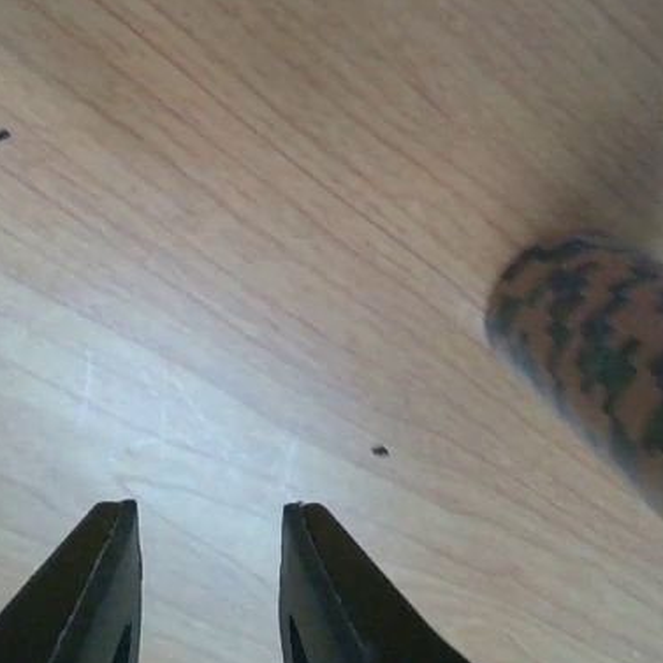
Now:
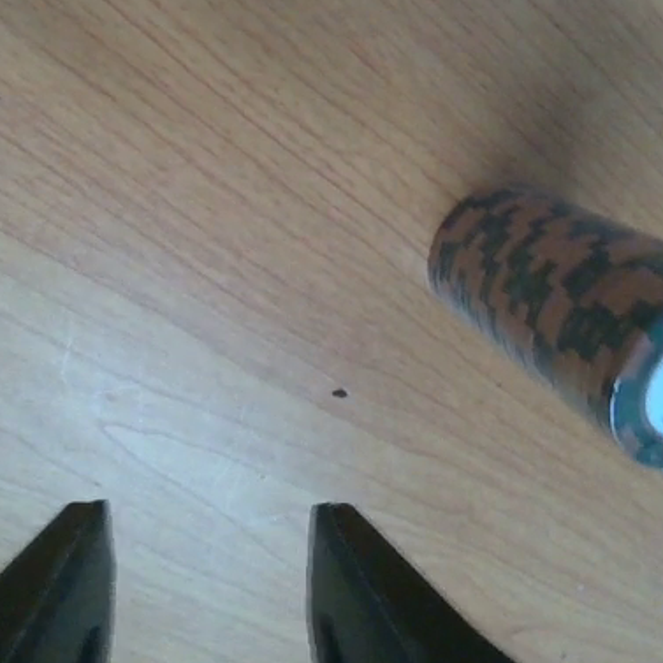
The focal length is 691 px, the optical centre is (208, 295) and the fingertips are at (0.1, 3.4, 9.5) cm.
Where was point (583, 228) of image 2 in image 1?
out of view
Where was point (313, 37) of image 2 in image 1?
[366, 69]
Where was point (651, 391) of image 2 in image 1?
out of view
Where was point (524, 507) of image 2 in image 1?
[579, 571]
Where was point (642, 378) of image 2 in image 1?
out of view
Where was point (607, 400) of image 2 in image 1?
out of view
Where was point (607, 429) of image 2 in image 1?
out of view
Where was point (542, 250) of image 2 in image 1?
[624, 323]
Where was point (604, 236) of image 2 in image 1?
out of view
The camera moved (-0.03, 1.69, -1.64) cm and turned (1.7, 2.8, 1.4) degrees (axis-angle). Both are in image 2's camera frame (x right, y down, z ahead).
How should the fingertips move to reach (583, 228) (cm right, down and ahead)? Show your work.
Match in image 1: out of view, so can't triangulate
Depth by eye ~ 14.8 cm
Right of the camera = (x - centre x) * depth / focal length = (583 - 208) * 14.8 / 691 = 8.0 cm
Down from the camera = (y - centre y) * depth / focal length = (228 - 295) * 14.8 / 691 = -1.4 cm
From the fingertips = (right, down, depth) - fingertips = (8.0, -1.4, 14.8) - (0.1, 3.4, 9.5) = (7.9, -4.8, 5.3) cm
If I closed now, would that point be between the fingertips? no
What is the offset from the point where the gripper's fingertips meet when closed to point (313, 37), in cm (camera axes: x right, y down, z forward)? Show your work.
Match in image 1: (366, 69)
Lens distortion: small
With the camera's turn undone = (366, 69) rotated by (-1.7, -2.8, -1.4) degrees = (324, 90)
Disparity in y = 90 - 37 = 53 px
Pixels from centre = 90 - 295 = -205 px
Depth = (focal length * move down - pixels from centre * move ahead) / disparity = (691 * 1.69 - (-205) * (-1.64)) / 53 = (1167.79 - 336.2) / 53 = 831.59 / 53 = 15.7 cm
Right of the camera = (x - centre x) * depth / focal length = (313 - 208) * 15.7 / 691 = 2.4 cm
Down from the camera = (y - centre y) * depth / focal length = (37 - 295) * 15.7 / 691 = -5.9 cm
From the fingertips = (right, down, depth) - fingertips = (2.4, -5.9, 15.7) - (0.1, 3.4, 9.5) = (2.3, -9.3, 6.2) cm
If I closed now, would that point be between the fingertips? no
